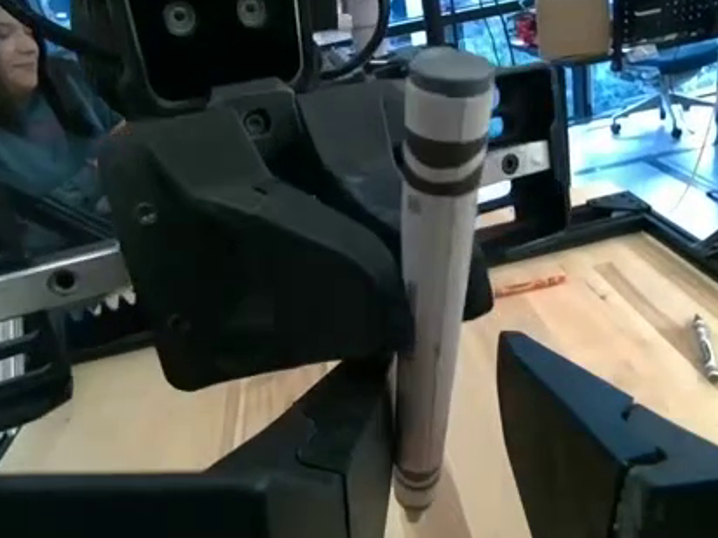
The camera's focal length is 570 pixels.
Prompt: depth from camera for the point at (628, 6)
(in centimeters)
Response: roughly 195.1 cm

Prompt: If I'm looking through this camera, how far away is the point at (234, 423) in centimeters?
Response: roughly 52.7 cm

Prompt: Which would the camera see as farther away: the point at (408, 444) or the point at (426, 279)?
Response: the point at (408, 444)

